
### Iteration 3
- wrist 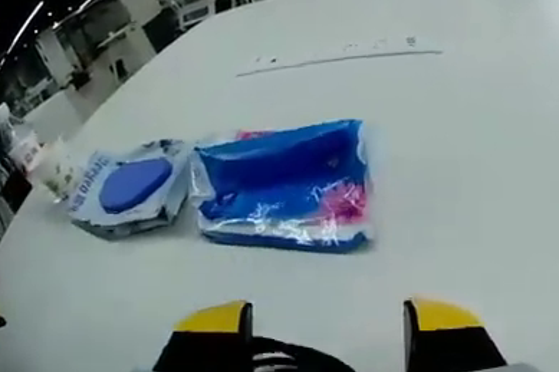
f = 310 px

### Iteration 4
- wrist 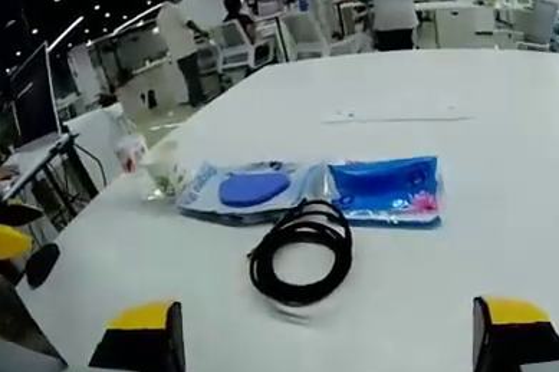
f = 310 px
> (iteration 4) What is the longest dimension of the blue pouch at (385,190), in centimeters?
12.7 centimeters
